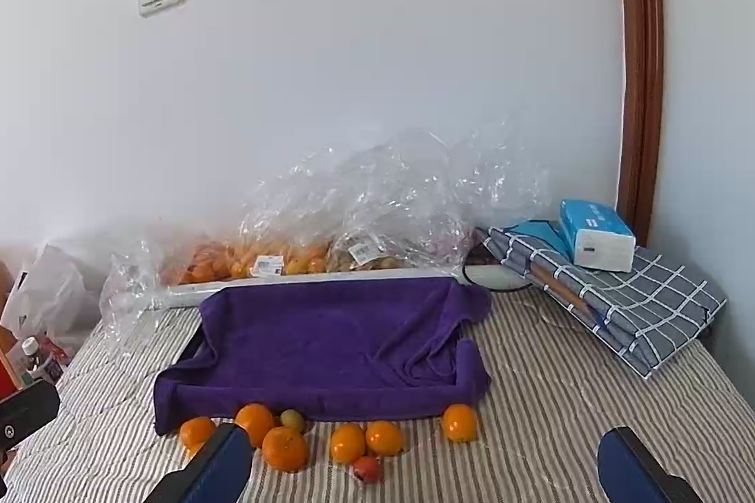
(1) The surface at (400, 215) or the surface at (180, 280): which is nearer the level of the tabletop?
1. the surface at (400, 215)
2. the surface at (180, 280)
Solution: 2
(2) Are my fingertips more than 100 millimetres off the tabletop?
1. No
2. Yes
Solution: 2
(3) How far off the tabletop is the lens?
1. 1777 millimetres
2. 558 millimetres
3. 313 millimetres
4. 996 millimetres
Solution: 3
